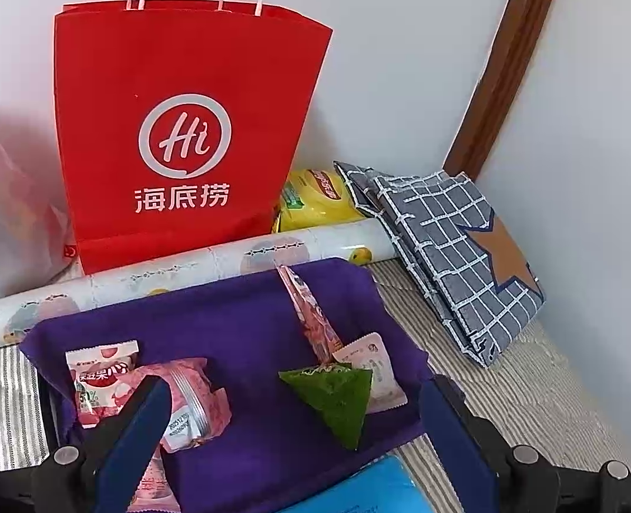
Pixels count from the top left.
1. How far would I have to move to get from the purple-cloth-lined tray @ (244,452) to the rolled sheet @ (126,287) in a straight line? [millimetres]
About 176 mm, straight-line.
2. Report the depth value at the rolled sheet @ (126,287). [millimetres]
292 mm, roughly.
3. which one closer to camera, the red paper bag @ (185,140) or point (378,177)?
That's the red paper bag @ (185,140).
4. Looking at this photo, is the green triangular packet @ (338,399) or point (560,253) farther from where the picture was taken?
Point (560,253) is further.
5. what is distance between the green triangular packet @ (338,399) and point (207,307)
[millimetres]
Roughly 152 mm in a straight line.
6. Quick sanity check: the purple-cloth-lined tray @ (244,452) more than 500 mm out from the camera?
nope
